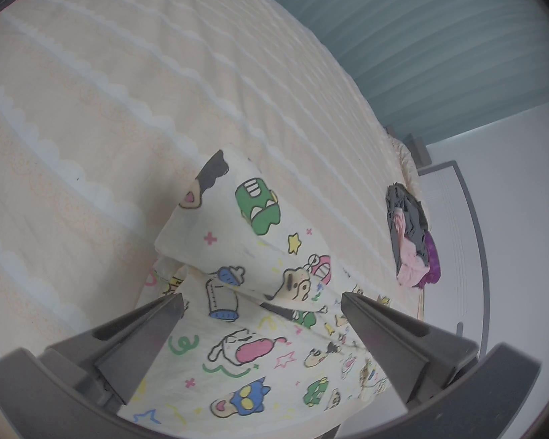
* **further back: point (x=264, y=189) or point (x=315, y=108):** point (x=315, y=108)
* **point (x=261, y=142) depth estimate (millimetres):** 194
* **measured depth of point (x=304, y=367) (millimetres):** 150
